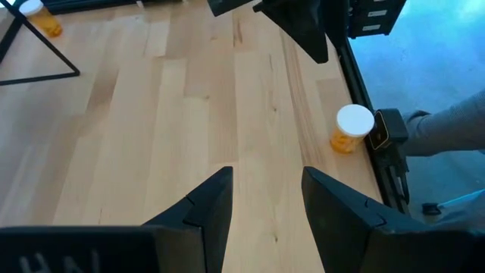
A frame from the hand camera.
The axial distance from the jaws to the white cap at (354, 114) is 211 mm.
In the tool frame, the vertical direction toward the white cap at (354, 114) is down.
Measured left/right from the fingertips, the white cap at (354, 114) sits 131 mm to the right.
